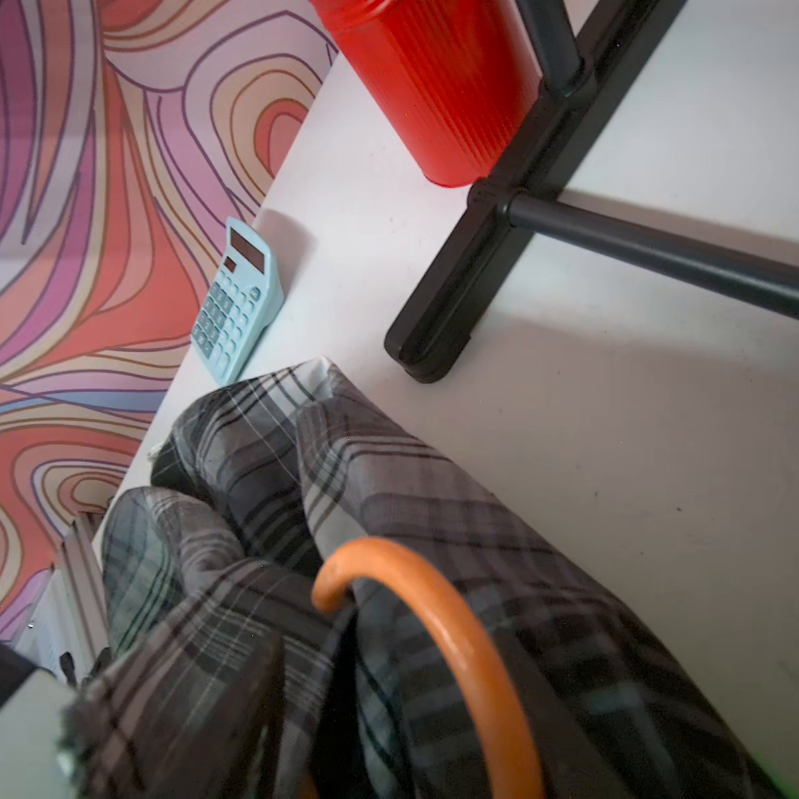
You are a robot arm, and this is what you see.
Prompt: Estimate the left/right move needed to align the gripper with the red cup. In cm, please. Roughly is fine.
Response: Roughly 3 cm to the right.

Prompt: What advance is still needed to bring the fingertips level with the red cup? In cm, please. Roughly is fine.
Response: Estimated 27 cm.

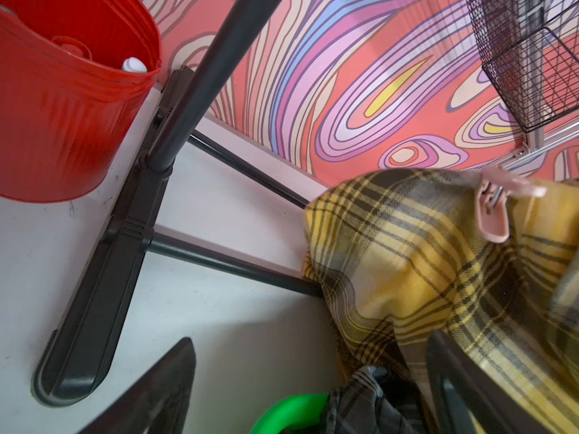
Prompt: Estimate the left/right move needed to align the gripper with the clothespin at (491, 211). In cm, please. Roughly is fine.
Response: Roughly 14 cm to the right.

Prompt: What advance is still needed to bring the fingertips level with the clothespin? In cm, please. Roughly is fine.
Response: Estimated 10 cm.

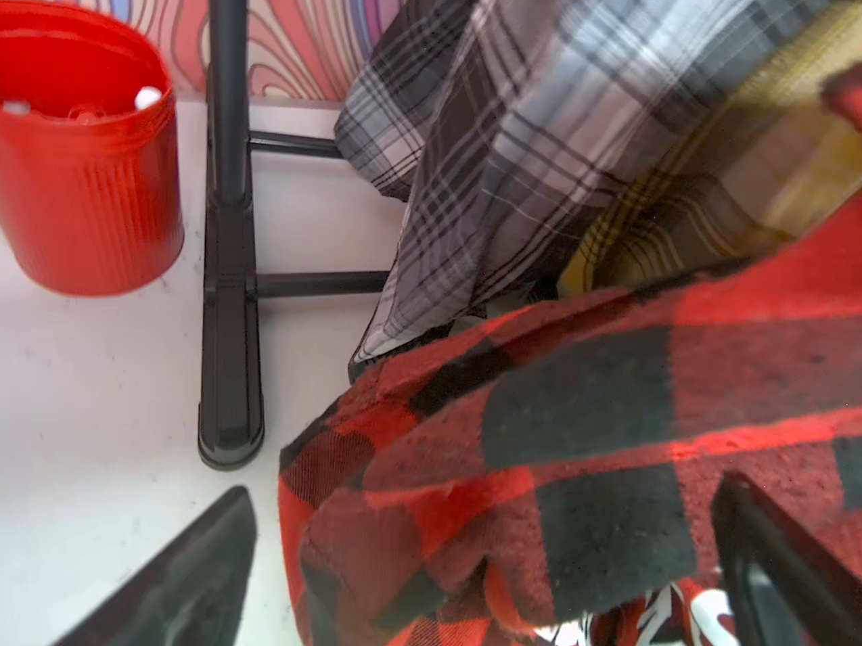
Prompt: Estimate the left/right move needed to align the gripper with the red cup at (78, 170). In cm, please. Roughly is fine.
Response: Roughly 22 cm to the left.

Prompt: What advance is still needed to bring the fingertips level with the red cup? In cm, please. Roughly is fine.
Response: Estimated 18 cm.

